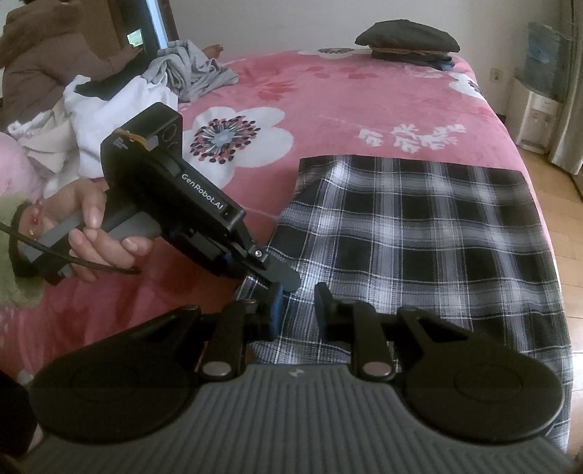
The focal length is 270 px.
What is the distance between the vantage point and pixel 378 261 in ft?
0.678

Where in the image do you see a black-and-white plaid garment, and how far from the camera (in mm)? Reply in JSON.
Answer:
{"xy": [419, 241], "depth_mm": 214}

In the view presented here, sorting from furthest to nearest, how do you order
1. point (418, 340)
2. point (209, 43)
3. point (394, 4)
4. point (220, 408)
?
point (209, 43)
point (394, 4)
point (418, 340)
point (220, 408)

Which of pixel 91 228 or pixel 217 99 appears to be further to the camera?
pixel 217 99

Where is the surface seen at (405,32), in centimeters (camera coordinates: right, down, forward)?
(30.3, -54.0, 56.1)

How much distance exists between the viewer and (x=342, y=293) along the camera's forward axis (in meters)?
0.192

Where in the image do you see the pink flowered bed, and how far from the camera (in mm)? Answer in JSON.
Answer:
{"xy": [328, 98], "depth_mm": 466}

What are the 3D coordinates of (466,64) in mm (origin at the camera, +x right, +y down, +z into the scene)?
(560, -537, 639)

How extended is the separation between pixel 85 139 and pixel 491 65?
1.852 metres

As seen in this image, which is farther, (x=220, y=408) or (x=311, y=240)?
(x=311, y=240)

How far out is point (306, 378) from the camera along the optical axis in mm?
55

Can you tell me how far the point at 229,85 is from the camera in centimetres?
62.2

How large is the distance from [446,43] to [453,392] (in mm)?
772

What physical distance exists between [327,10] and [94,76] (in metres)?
1.338

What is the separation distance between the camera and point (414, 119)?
373mm

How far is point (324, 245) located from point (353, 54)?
74.9cm

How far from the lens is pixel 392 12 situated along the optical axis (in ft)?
3.576

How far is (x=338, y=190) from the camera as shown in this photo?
0.261 metres

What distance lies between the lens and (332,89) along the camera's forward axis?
0.500 meters
